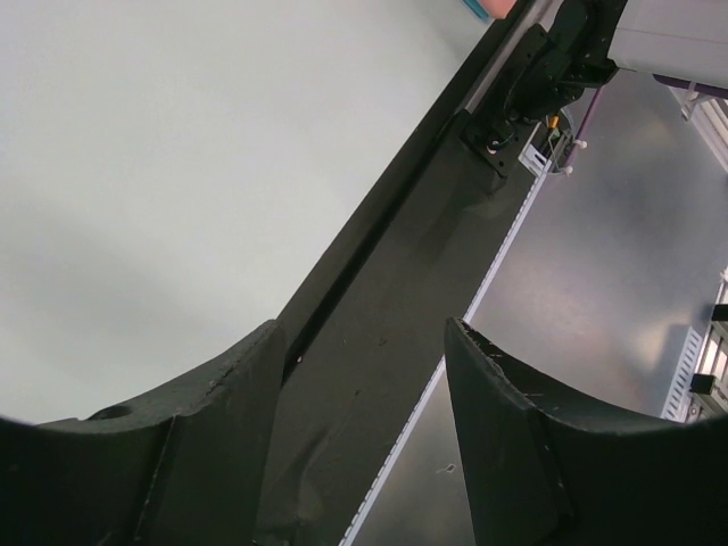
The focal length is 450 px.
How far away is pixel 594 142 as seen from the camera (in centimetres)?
56.8

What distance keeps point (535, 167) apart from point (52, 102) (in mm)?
459

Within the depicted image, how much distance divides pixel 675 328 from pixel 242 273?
60.1cm

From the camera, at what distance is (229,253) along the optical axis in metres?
0.347

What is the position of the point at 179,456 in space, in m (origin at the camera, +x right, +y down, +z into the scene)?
(-0.029, 0.028, 0.068)

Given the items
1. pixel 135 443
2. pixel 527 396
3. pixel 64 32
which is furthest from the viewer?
pixel 64 32

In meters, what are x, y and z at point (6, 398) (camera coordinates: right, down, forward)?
(-0.227, 0.077, 0.276)

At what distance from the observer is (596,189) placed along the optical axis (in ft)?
1.842

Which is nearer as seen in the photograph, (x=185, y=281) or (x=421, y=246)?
(x=185, y=281)

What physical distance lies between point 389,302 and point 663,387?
0.444m

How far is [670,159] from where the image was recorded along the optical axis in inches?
25.43

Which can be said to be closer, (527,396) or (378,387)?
(527,396)

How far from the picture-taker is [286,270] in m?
0.368

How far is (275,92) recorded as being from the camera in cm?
37.6

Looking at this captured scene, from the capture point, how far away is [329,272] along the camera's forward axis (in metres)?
0.386

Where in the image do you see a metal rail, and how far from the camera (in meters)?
[510, 237], 0.483 meters

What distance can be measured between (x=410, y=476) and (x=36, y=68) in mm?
428

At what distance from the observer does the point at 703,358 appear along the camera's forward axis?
0.645m
